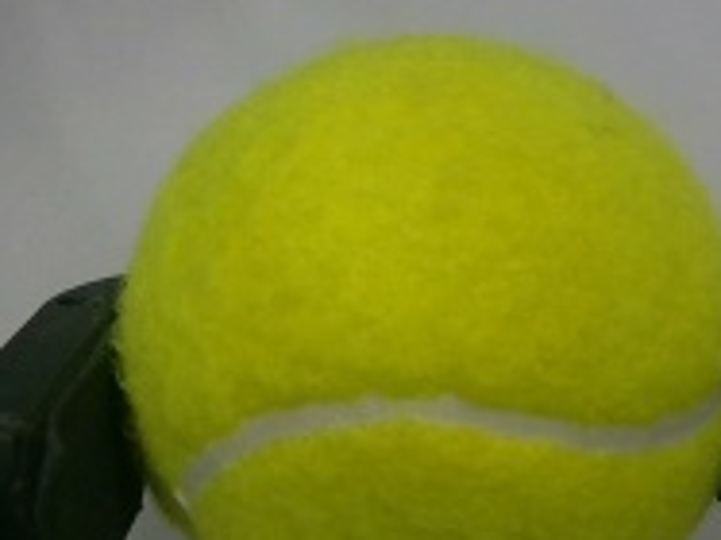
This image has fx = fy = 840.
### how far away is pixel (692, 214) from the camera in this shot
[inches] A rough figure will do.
roughly 3 in

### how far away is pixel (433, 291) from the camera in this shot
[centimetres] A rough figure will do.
roughly 6 cm

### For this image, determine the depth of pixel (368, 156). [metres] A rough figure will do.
roughly 0.06 m

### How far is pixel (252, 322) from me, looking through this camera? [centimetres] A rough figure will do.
roughly 6 cm

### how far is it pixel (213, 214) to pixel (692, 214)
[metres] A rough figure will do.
roughly 0.04 m

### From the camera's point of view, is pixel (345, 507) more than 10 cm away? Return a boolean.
false

